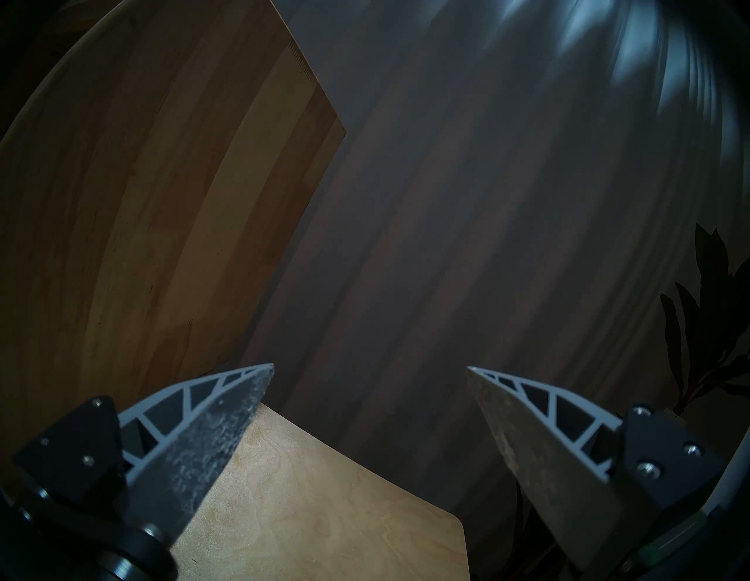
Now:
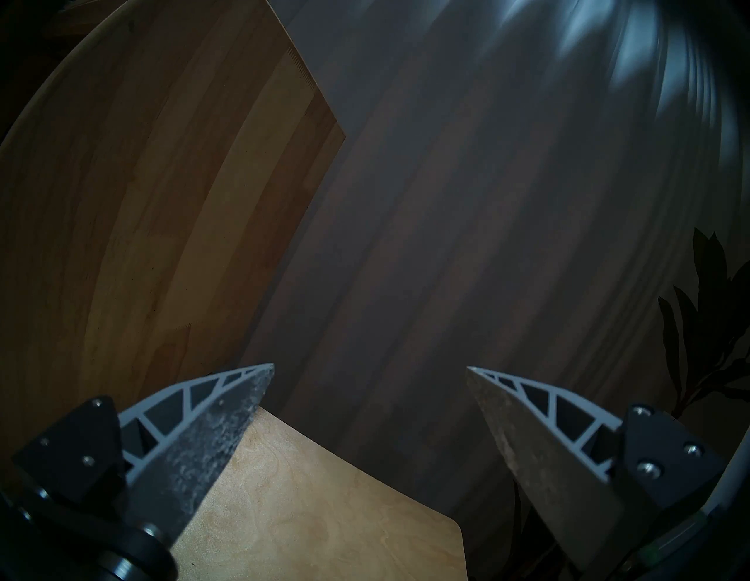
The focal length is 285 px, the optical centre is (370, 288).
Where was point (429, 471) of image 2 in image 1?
[430, 468]
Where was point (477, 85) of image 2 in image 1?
[477, 82]
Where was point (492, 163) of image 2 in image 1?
[493, 160]
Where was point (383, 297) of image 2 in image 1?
[383, 295]
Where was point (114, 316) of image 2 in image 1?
[115, 311]
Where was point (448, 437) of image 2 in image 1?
[449, 434]
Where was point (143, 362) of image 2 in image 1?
[144, 358]
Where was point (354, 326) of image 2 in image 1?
[355, 323]
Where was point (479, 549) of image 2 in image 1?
[480, 547]
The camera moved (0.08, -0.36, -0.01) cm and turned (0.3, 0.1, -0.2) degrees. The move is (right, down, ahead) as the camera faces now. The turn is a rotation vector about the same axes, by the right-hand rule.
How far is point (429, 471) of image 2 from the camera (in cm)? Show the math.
Match in image 1: (430, 468)
Lens distortion: too large to triangulate
Depth by eye ≈ 90.3 cm
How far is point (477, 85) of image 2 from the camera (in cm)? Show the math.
Match in image 1: (477, 82)
Lens distortion: too large to triangulate
Depth by eye ≈ 81.1 cm
